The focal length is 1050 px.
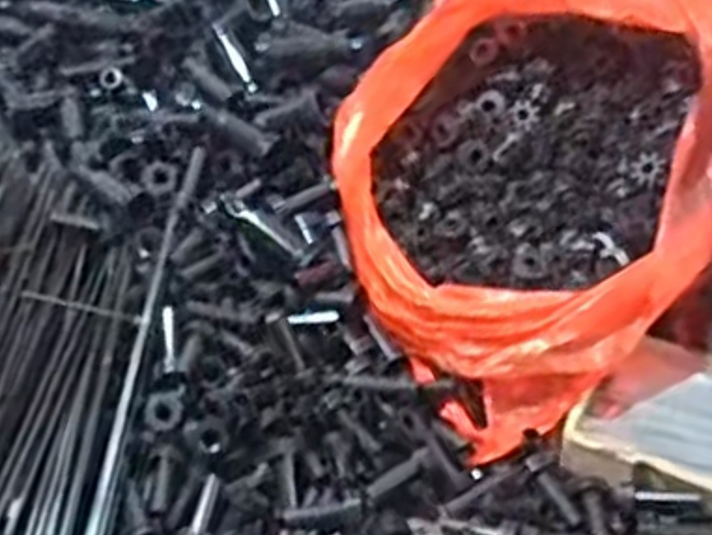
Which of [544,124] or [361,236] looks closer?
[361,236]

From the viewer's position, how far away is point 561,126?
0.632 meters

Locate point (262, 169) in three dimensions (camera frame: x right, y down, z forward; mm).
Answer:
(-56, -59, 627)

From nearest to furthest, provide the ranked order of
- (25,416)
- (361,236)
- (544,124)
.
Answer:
(25,416) → (361,236) → (544,124)

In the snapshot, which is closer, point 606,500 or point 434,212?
point 606,500

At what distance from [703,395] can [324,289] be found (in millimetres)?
206

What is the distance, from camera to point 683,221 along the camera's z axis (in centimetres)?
54.5

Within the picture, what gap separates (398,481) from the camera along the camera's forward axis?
526 millimetres

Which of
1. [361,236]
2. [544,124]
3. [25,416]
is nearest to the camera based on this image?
[25,416]

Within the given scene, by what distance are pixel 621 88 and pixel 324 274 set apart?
0.217 m

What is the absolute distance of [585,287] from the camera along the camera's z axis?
0.561m

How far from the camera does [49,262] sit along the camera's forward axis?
57.2cm

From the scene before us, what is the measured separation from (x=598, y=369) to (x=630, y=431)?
3.5cm

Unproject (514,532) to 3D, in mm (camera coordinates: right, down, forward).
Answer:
(77, 128, 508)

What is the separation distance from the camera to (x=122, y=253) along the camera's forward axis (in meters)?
0.580

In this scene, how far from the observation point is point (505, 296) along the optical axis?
54.5 centimetres

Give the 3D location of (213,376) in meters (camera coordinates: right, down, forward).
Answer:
(-0.074, 0.057, 0.543)

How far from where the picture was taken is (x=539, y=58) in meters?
0.667

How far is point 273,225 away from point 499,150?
14.5cm

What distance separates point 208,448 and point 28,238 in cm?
15.2

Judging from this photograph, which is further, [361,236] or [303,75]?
[303,75]

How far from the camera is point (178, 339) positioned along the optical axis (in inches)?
21.81

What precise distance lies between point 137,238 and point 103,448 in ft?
0.426
